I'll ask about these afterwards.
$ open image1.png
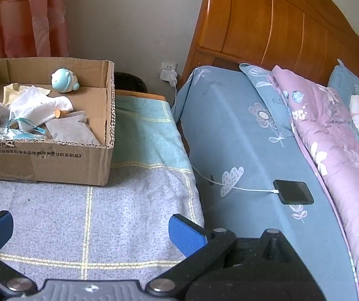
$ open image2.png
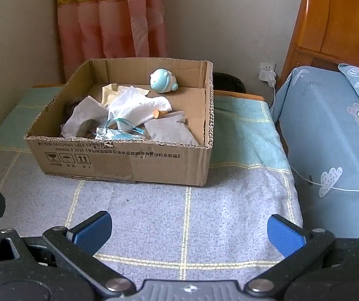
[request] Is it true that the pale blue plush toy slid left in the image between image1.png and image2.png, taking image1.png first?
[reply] no
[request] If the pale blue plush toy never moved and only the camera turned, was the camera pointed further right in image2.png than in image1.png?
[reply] no
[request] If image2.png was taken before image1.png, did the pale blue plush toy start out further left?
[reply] no
